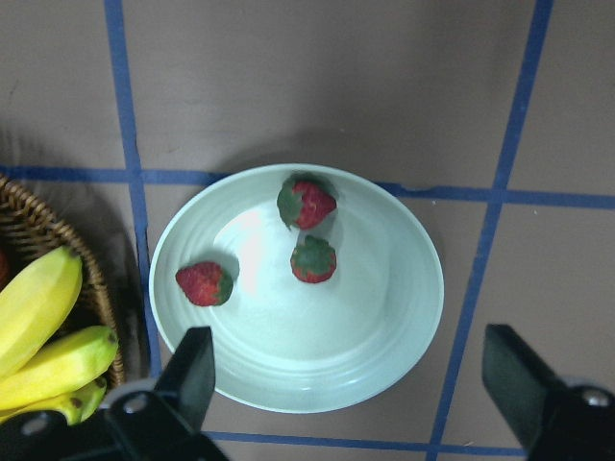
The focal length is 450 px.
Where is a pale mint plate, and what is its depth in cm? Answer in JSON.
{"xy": [302, 348], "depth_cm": 34.1}
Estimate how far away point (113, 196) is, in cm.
30.1
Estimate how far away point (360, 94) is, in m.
0.271
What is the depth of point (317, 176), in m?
0.274
